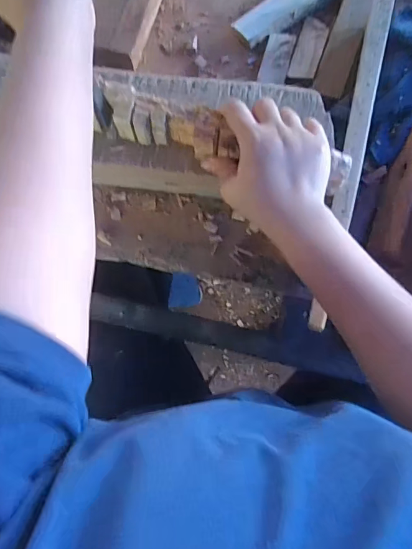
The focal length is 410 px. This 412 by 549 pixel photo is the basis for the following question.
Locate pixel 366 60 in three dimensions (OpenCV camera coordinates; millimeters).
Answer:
(178, -237, 454)

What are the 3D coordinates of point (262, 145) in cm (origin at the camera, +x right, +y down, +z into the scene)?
(4.8, -11.0, 34.8)

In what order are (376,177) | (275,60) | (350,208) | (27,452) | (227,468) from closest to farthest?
1. (27,452)
2. (227,468)
3. (350,208)
4. (376,177)
5. (275,60)

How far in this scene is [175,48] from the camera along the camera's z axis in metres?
0.549

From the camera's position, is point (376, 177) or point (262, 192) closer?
point (262, 192)

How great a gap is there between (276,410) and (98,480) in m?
0.147

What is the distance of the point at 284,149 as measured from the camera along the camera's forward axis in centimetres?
35.1

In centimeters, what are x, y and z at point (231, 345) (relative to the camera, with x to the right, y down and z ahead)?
(3.1, 8.8, 50.9)

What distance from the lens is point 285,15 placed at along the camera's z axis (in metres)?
0.533

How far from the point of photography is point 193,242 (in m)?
0.507

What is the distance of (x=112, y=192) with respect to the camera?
528mm

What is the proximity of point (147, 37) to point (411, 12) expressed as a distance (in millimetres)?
331

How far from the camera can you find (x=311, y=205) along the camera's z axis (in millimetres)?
355

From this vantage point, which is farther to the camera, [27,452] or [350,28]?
[350,28]

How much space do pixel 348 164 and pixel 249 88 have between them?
14.5 cm

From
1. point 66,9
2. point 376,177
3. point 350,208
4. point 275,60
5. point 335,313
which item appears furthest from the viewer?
point 275,60

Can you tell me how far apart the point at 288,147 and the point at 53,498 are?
30.4cm

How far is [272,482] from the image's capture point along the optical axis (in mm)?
191

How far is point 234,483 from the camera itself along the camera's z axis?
186 mm

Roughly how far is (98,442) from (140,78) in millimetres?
397

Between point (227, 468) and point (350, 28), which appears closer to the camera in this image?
point (227, 468)

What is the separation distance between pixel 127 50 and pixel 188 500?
52.0cm

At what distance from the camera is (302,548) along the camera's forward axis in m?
0.162
